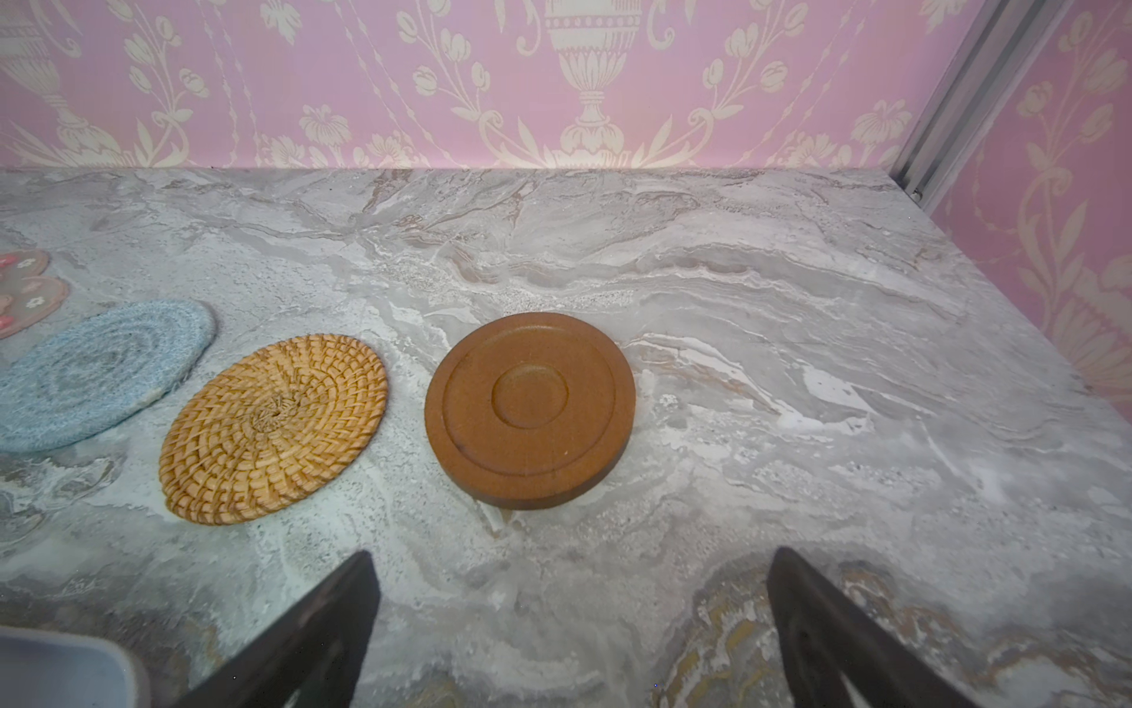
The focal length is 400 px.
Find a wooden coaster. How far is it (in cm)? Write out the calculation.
Location: (529, 407)
Edges: (425, 410), (634, 410)
Span in the image = 634 - 425 = 209 px
True span: about 10.7 cm
Distance = focal length * true span / span in the image = 400 * 10.7 / 209 = 20.5 cm
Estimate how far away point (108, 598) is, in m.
0.160
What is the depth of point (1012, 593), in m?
0.154
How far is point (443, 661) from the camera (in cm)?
14.5
